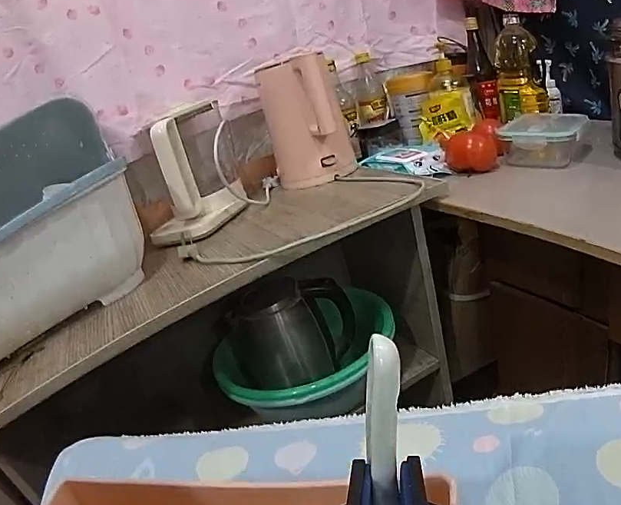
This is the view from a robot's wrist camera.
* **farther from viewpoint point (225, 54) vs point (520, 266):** Point (225, 54)
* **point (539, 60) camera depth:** 98 cm
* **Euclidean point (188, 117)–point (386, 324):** 50 cm
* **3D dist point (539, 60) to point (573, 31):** 15 cm
